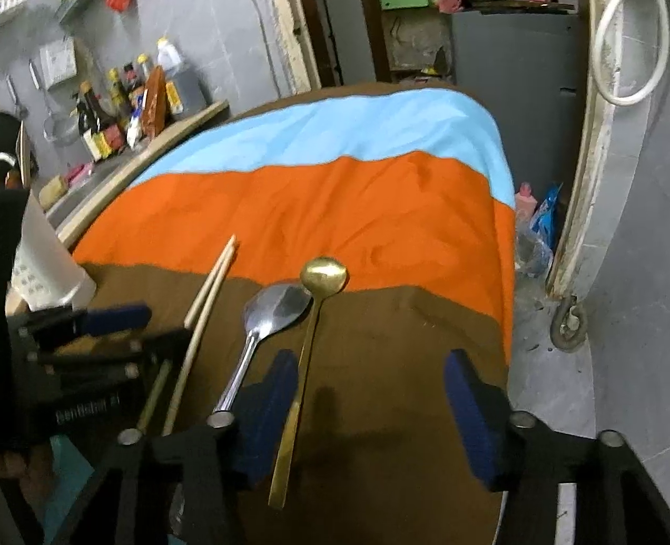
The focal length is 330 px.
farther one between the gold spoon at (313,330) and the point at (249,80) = point at (249,80)
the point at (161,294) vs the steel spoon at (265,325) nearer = steel spoon at (265,325)
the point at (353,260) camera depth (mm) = 207
